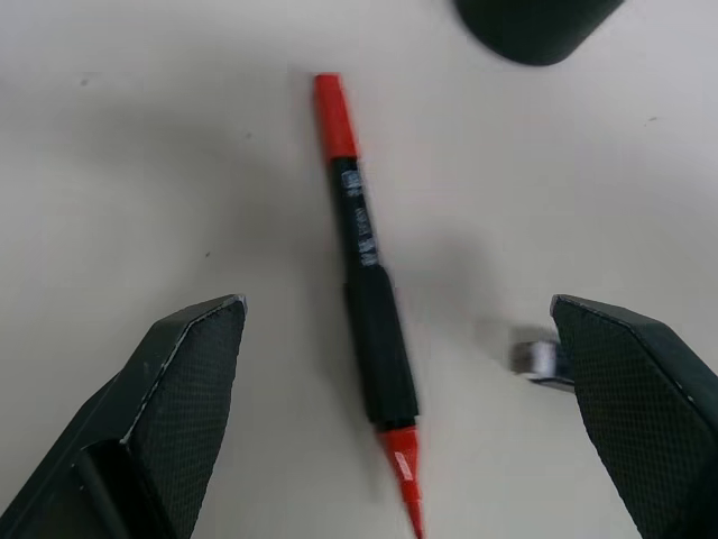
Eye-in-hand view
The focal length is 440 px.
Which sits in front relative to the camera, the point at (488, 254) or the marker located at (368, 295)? the marker located at (368, 295)
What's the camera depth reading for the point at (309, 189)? 14.8 cm
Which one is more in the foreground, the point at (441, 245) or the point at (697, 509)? the point at (697, 509)
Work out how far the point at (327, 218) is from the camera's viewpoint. 14.6 cm
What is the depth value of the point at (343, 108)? 15.1 cm
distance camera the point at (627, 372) 7.4 cm
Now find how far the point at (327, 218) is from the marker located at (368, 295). 3.2 cm
